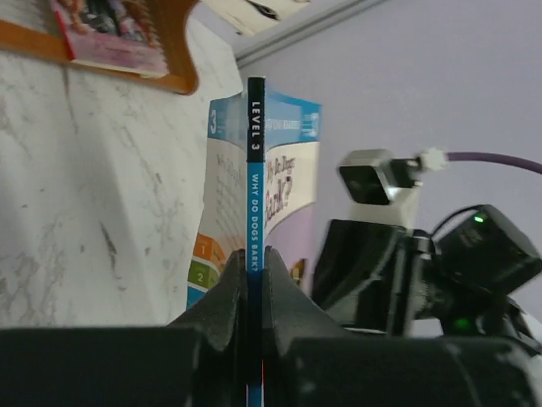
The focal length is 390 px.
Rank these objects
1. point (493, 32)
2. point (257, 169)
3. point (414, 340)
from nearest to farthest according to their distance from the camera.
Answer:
point (414, 340) → point (257, 169) → point (493, 32)

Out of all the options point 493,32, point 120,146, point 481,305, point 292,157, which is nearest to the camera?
point 292,157

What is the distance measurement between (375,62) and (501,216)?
1.972ft

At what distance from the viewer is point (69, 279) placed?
0.31 metres

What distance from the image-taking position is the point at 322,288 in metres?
0.29

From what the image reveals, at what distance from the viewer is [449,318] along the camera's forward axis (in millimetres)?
349

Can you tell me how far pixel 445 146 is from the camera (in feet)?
2.61

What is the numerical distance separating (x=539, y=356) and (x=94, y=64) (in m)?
0.50

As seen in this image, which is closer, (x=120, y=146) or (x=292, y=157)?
(x=292, y=157)

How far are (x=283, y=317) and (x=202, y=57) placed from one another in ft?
2.27

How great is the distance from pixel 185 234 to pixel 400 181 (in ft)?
0.92

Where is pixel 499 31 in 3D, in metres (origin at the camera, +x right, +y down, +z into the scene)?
(0.439, -0.330, 0.753)

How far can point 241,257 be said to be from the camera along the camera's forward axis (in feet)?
0.43

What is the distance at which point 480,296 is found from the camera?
33.4cm

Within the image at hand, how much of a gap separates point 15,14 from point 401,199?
1.218 ft

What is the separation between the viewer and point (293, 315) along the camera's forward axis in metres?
0.08

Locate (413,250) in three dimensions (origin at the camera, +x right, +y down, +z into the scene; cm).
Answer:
(10.6, 3.5, 28.9)

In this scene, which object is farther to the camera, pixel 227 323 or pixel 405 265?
pixel 405 265

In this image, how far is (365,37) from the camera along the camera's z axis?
836mm

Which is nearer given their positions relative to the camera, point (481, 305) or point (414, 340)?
point (414, 340)

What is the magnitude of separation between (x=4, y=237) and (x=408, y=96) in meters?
0.76

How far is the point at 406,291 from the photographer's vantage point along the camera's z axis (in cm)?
28.5

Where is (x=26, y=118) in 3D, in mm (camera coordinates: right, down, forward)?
(-206, -72, 318)
